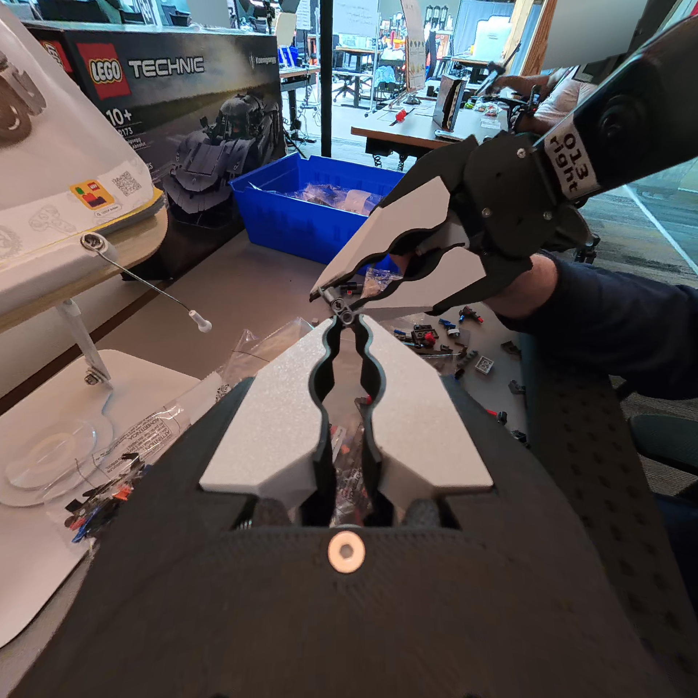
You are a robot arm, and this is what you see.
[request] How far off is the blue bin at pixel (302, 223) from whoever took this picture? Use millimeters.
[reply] 456
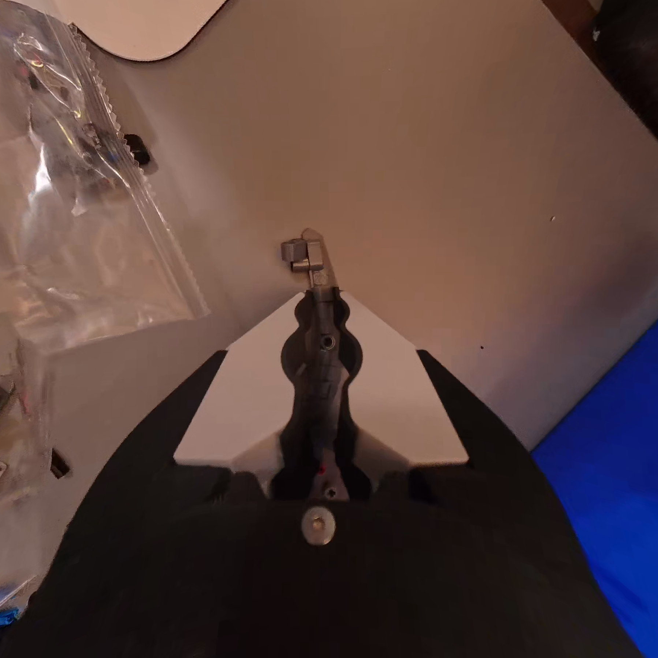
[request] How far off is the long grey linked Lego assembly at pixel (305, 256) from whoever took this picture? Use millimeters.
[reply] 150
